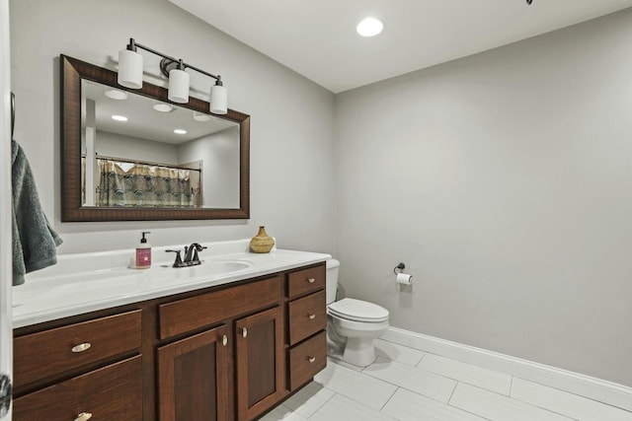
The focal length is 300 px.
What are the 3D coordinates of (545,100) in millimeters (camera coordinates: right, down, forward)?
(1594, -768, 2080)

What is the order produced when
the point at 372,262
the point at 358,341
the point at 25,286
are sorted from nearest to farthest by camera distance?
the point at 25,286
the point at 358,341
the point at 372,262

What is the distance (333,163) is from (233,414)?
2.34 meters

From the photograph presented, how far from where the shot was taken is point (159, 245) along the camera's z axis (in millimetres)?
1735

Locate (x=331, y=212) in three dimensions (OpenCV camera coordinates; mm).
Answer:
(159, 20, 3107)

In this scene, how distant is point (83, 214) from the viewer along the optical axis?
1432mm

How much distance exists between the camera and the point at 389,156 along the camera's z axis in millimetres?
2771

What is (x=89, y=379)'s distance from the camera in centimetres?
96

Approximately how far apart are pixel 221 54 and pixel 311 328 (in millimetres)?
1926

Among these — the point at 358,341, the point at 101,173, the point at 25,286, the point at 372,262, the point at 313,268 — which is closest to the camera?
the point at 25,286

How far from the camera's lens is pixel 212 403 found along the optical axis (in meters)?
1.32

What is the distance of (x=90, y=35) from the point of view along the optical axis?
57.6 inches

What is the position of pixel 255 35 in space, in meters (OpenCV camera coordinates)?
(-0.43, -1.24, 2.11)

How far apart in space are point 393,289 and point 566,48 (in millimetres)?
2178

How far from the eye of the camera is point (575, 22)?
1.96 m

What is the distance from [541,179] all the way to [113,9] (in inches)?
110

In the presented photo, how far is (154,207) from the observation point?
171cm

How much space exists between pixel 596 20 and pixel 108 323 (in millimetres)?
3094

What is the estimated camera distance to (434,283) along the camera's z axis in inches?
99.8

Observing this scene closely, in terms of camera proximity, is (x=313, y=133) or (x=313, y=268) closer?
(x=313, y=268)

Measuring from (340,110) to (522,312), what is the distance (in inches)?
93.3

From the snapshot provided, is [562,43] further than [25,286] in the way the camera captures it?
Yes

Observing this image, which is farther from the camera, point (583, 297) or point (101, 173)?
point (583, 297)
